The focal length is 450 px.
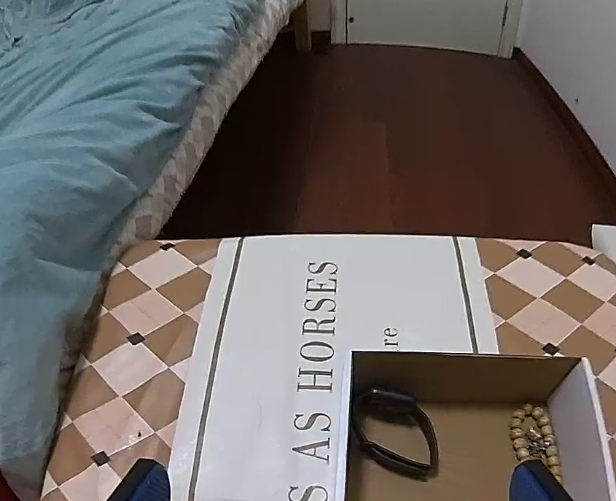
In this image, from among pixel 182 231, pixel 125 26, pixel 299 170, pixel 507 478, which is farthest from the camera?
pixel 299 170

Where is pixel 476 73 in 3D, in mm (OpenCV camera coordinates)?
(753, -855, 1869)

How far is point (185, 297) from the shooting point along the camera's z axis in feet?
1.37

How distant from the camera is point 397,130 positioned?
4.801 ft

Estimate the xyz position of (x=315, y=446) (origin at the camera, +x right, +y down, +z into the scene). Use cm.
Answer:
(0.4, 14.4, 30.8)

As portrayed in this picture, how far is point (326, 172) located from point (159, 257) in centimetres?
89.7

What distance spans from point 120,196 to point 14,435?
0.27m

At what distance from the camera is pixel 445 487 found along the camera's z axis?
0.28 m

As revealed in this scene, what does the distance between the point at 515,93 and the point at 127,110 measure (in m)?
1.72

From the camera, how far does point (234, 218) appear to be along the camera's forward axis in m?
1.18

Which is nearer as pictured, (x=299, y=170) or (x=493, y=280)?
(x=493, y=280)

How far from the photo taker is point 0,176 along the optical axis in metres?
0.35

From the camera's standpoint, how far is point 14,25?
49.99 inches

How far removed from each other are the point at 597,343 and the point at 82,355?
490 mm

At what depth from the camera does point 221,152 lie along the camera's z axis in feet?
4.64

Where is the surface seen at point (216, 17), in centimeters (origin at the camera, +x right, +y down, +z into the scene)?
(-17.9, -46.1, 78.0)

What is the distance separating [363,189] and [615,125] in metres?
0.86

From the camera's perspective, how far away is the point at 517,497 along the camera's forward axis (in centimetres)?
9.4

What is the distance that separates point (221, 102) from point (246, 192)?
488 millimetres

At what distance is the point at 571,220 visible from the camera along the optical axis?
44.79 inches

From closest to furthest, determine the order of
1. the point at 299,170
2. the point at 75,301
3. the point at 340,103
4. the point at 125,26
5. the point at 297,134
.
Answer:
the point at 75,301 → the point at 125,26 → the point at 299,170 → the point at 297,134 → the point at 340,103

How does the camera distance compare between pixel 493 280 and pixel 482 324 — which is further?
pixel 493 280

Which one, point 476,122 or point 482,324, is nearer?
point 482,324
